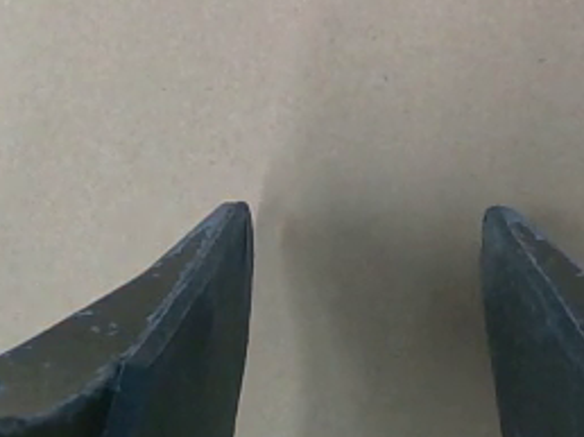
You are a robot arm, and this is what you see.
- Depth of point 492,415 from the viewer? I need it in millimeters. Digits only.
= 150
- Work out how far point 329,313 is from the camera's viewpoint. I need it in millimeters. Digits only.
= 160
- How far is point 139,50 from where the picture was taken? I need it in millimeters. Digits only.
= 179
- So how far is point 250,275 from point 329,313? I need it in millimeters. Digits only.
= 18
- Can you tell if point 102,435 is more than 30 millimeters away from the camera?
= yes
